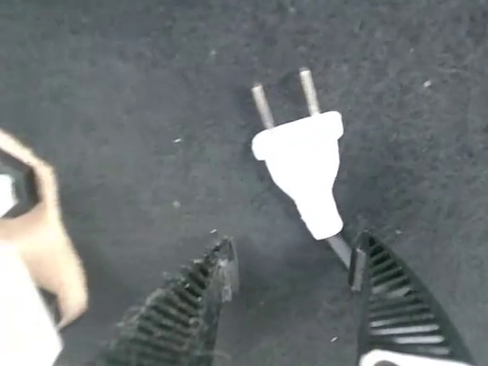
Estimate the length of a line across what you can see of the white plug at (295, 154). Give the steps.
Actual span ~ 2.5 cm
Edges: (254, 154), (338, 154)
Span in pixels = 338 - 254 = 84 px
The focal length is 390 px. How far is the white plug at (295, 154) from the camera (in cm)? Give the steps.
Depth = focal length * actual span / span in pixels = 390 * 2.5 / 84 = 11.6 cm
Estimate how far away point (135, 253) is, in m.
0.132
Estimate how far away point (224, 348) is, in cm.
15.5
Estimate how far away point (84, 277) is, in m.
0.136
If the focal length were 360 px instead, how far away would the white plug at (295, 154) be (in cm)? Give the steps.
Depth = focal length * actual span / span in pixels = 360 * 2.5 / 84 = 10.7 cm
